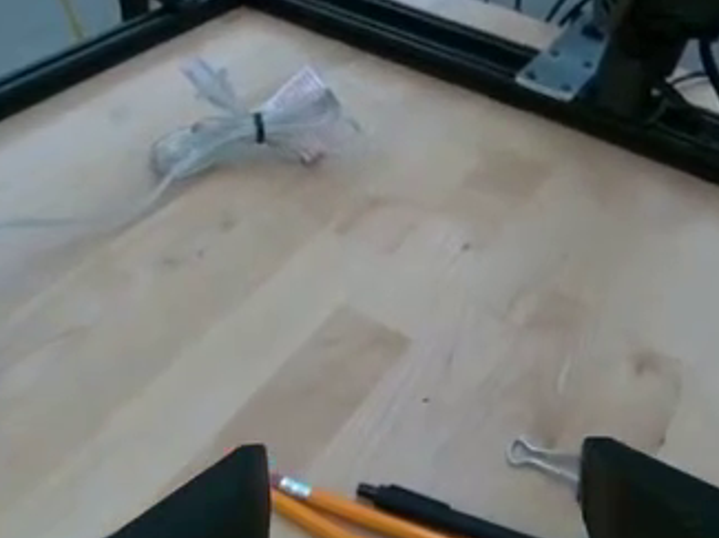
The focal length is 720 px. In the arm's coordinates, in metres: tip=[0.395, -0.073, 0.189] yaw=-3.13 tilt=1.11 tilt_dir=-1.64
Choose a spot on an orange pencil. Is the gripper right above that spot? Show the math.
Orange pencil: pixel (295, 510)
Where the gripper would land: below the picture
Error right in the picture ≈ -0.009 m
Error up in the picture ≈ 0.103 m
Picture right, in the arm's axes = (cos(yaw), sin(yaw)) = (cos(-3.13), sin(-3.13)) = (-1.000, -0.012)
Picture up, in the arm's axes = (-sin(yaw), cos(yaw)) = (0.012, -1.000)
Move = error right * picture right + error up * picture up = -0.009 * (-1.000, -0.012) + 0.103 * (0.012, -1.000) = (0.010, -0.103) m
Goal = tip + move = (0.395, -0.073) + (0.010, -0.103) = (0.405, -0.176) m
Distance to move = sqrt(0.010^2 + (-0.103)^2) = 0.103 m
Lined up (within 0.02 m)? 0.103 >= 0.02, so no
